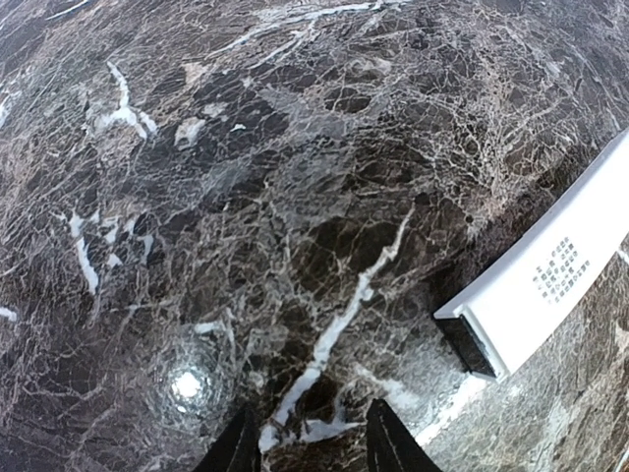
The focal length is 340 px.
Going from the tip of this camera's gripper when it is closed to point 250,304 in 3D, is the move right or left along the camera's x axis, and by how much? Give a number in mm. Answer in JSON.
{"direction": "left", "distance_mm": 22}

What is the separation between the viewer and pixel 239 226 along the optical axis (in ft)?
0.408

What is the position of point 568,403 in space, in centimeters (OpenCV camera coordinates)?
(11.1, 7.0, 10.0)

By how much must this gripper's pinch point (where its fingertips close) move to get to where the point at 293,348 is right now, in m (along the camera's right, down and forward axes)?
(-0.007, -0.016, 0.020)

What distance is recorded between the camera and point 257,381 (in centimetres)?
11.0

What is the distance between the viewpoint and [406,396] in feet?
0.350

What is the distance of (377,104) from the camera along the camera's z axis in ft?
0.446

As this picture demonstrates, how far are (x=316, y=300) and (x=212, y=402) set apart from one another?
53mm

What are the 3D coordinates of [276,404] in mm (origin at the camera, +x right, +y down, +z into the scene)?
(-10, 58, 108)

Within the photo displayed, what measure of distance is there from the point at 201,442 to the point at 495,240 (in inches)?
5.37

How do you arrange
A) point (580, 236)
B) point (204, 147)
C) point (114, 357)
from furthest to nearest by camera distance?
1. point (204, 147)
2. point (114, 357)
3. point (580, 236)

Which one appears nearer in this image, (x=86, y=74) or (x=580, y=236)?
(x=580, y=236)

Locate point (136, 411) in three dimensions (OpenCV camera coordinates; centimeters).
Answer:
(-6.6, 6.7, 10.7)

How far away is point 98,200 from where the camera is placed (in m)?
0.130

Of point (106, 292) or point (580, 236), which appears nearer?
point (580, 236)

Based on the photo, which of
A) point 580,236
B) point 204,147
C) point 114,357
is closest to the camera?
point 580,236

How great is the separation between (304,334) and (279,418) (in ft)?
0.104

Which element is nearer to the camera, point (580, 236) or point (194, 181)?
point (580, 236)

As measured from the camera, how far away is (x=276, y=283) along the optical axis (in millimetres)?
118

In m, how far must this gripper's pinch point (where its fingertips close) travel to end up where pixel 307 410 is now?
0.016

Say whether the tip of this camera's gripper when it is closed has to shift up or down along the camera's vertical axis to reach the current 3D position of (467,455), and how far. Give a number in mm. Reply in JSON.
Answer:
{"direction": "down", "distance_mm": 28}

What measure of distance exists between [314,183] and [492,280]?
0.239 feet

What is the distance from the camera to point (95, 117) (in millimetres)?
142

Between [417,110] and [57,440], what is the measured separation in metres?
0.218

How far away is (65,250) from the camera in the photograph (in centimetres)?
12.5

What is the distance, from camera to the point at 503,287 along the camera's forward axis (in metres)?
0.089

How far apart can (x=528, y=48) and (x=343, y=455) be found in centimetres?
22.6
